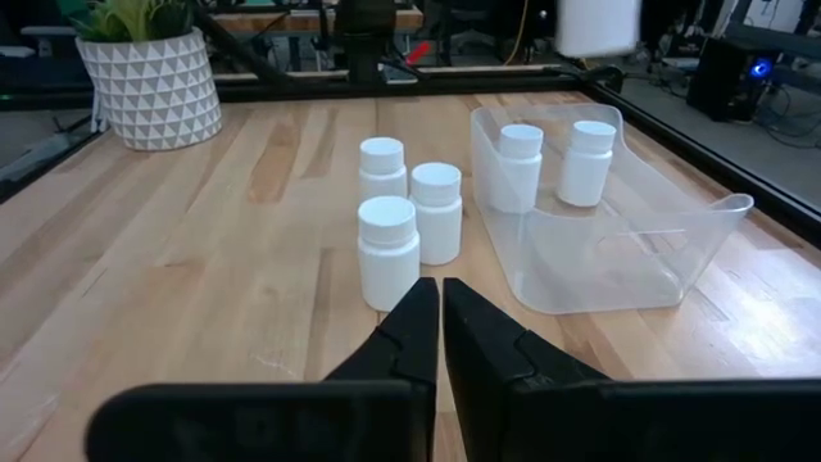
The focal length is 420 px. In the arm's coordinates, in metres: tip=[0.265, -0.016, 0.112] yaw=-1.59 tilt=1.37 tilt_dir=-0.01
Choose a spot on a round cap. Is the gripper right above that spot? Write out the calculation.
Round cap: pixel (380, 152)
Going straight down, the gripper lands: below the picture
Error right in the picture ≈ -0.036 m
Error up in the picture ≈ 0.230 m
Picture right, in the arm's axes = (cos(yaw), sin(yaw)) = (cos(-1.59), sin(-1.59)) = (-0.019, -1.000)
Picture up, in the arm's axes = (-sin(yaw), cos(yaw)) = (1.000, -0.019)
Move = error right · picture right + error up · picture up = -0.036 · (-0.019, -1.000) + 0.230 · (1.000, -0.019) = (0.231, 0.032) m
Goal = tip + move = (0.265, -0.016) + (0.231, 0.032) = (0.496, 0.016) m
Distance to move = √(0.231² + 0.032²) = 0.233 m
Lined up (within 0.02 m)? 0.233 ≥ 0.02, so no
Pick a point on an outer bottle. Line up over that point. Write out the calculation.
Outer bottle: pixel (434, 177)
Going straight down, the gripper lands: below the picture
Error right in the picture ≈ 0.004 m
Error up in the picture ≈ 0.188 m
Picture right, in the arm's axes = (cos(yaw), sin(yaw)) = (cos(-1.59), sin(-1.59)) = (-0.019, -1.000)
Picture up, in the arm's axes = (-sin(yaw), cos(yaw)) = (1.000, -0.019)
Move = error right · picture right + error up · picture up = 0.004 · (-0.019, -1.000) + 0.188 · (1.000, -0.019) = (0.188, -0.008) m
Goal = tip + move = (0.265, -0.016) + (0.188, -0.008) = (0.453, -0.024) m
Distance to move = √(0.188² + (-0.008)²) = 0.188 m
Already lined up (within 0.02 m)? 0.188 ≥ 0.02, so no
